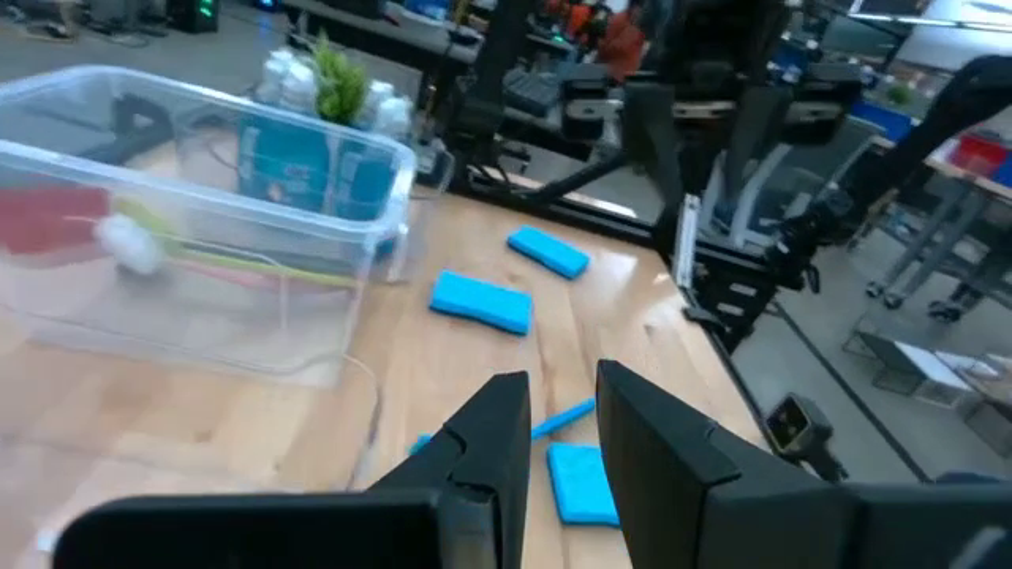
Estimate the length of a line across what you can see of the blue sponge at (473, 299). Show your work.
Physical size ≈ 10.5 cm
Edges: (433, 288), (530, 316)
Size in pixels = √((530 − 433)² + (316 − 288)²) = 101 px
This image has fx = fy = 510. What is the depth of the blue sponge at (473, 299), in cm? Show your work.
Depth = focal length × physical size / size in pixels = 510 × 10.5 / 101 = 53.0 cm
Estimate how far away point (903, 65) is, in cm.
441.1
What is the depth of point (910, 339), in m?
3.269
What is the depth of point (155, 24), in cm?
424.9
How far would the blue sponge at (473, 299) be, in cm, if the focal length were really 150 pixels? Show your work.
Depth = focal length × physical size / size in pixels = 150 × 10.5 / 101 = 15.6 cm
